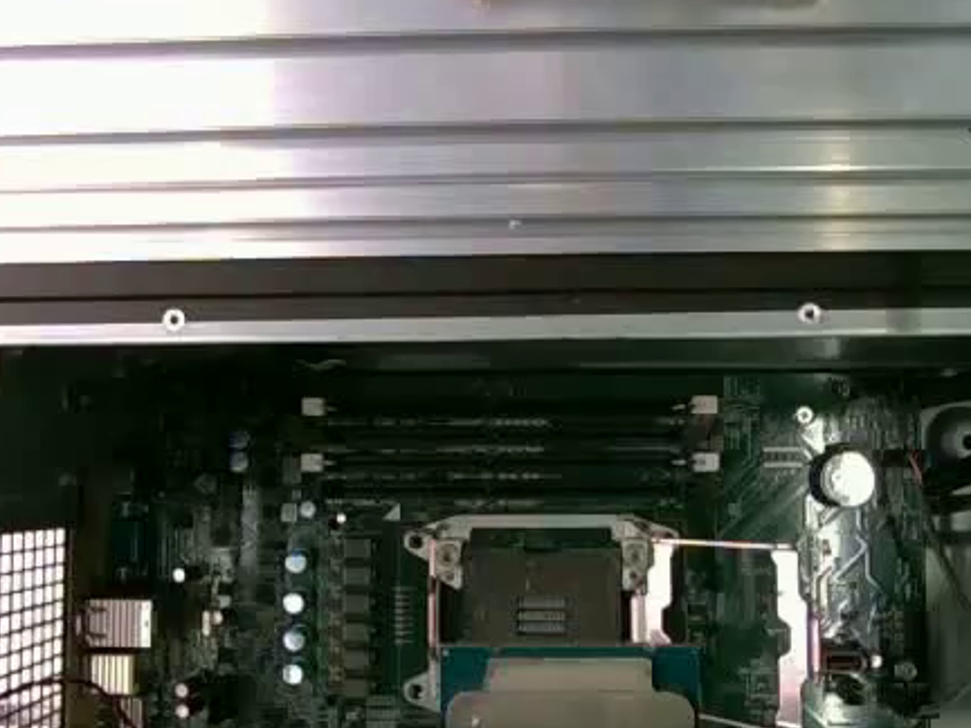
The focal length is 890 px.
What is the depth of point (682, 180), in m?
0.364
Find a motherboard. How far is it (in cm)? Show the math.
Position in the image: (356, 551)
Endpoints: (83, 631), (923, 603)
Size in the image = sqrt((923 - 83)**2 + (631 - 603)**2) = 840 px
Physical size ~ 30.4 cm
Distance from the camera = focal length * physical size / size in the image = 890 * 30.4 / 840 = 32.2 cm
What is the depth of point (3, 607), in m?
0.269
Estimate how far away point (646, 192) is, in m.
0.364
